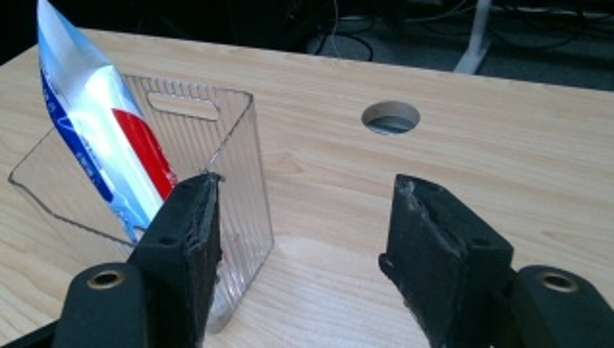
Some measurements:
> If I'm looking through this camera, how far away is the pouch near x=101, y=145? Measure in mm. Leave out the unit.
216
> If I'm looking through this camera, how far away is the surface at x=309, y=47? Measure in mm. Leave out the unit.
1863
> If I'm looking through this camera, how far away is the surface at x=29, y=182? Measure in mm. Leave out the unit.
214
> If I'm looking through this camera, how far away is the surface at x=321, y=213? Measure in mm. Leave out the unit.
306
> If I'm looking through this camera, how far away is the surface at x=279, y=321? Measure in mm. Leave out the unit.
248
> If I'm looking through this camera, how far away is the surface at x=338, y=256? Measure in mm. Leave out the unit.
279
